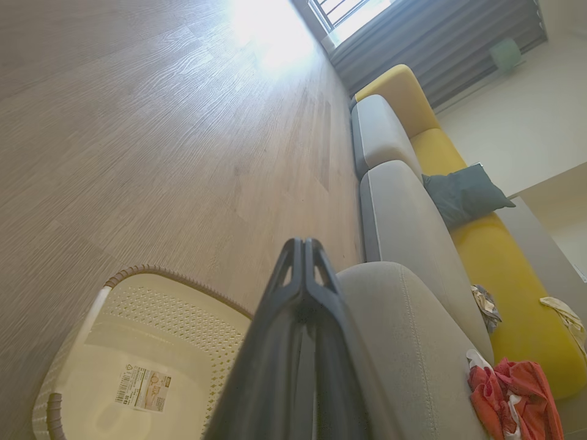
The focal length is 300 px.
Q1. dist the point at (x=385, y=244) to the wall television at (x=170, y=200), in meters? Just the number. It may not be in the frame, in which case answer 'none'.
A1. none

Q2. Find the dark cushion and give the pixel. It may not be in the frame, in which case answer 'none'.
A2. (x=463, y=194)

